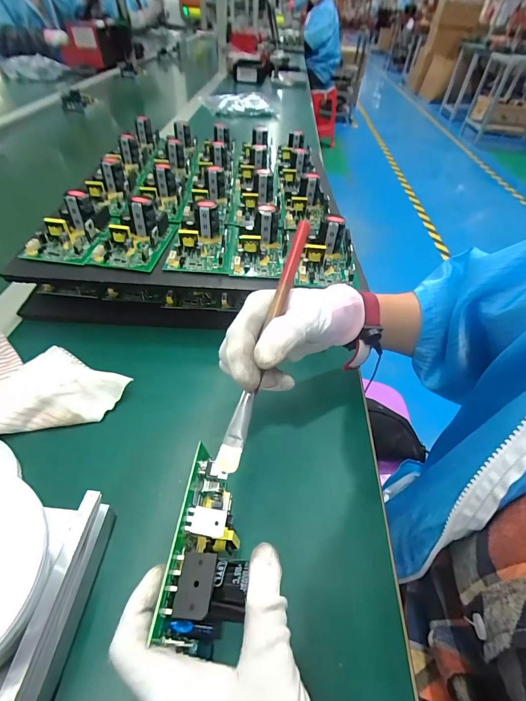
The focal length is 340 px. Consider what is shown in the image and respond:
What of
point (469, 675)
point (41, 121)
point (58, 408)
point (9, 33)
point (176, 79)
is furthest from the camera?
point (176, 79)

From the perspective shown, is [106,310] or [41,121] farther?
[41,121]

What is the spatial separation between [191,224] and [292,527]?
352 mm

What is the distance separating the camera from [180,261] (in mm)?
390

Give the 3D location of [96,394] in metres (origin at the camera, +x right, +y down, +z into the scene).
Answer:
(-0.159, 0.041, 0.323)

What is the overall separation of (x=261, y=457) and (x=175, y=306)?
0.219 m

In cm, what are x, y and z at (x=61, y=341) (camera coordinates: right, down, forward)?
(-22.5, -1.0, 38.1)

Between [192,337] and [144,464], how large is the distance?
16.3 cm

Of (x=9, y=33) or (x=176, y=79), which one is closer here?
(x=9, y=33)

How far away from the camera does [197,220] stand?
1.352ft

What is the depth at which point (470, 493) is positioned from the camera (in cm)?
19.6

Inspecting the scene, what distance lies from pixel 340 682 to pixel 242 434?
16.1 centimetres

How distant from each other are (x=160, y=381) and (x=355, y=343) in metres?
0.204

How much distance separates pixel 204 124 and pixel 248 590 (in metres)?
1.286

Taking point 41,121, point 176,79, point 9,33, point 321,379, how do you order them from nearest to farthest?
point 321,379, point 41,121, point 9,33, point 176,79

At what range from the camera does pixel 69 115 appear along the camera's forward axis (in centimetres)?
107.8

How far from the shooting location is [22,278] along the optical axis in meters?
0.358

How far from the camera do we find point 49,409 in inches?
12.17

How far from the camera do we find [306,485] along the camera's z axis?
29.1 centimetres

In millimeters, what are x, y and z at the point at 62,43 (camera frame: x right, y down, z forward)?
(-905, -1386, 1534)

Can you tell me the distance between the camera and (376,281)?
2277mm

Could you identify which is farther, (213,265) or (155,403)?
(213,265)

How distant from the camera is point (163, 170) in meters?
0.471
